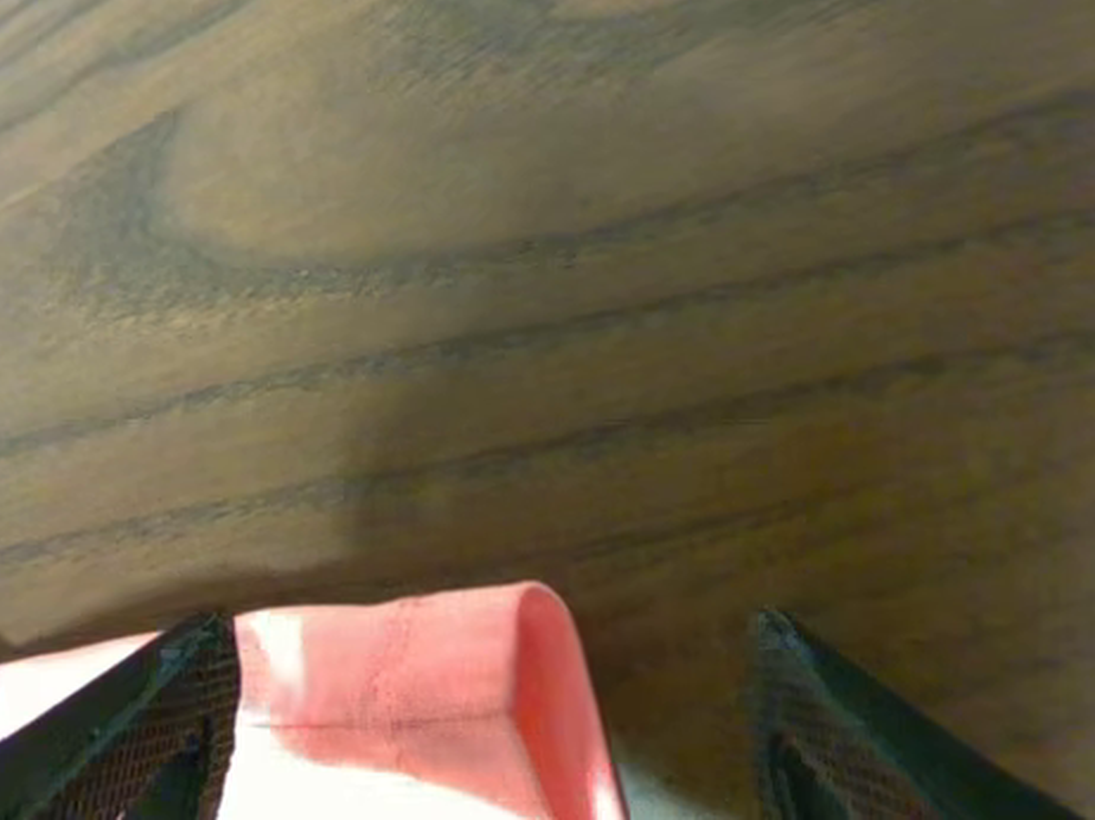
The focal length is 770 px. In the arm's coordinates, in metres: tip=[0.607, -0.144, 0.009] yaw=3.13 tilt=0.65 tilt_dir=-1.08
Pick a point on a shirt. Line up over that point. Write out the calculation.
Shirt: at (427, 676)
Where the gripper would land: (494, 668)
Error right in the picture ~ -0.009 m
Error up in the picture ~ -0.001 m
Picture right, in the arm's axes = (cos(yaw), sin(yaw)) = (cos(3.13), sin(3.13)) = (-1.000, 0.012)
Picture up, in the arm's axes = (-sin(yaw), cos(yaw)) = (-0.012, -1.000)
Move = error right * picture right + error up * picture up = -0.009 * (-1.000, 0.012) + (-0.001) * (-0.012, -1.000) = (0.009, 0.001) m
Goal = tip + move = (0.607, -0.144) + (0.009, 0.001) = (0.616, -0.143) m
Distance to move = sqrt(0.009**2 + 0.001**2) = 0.009 m
Lined up already (within 0.02 m)? 0.009 < 0.02, so yes
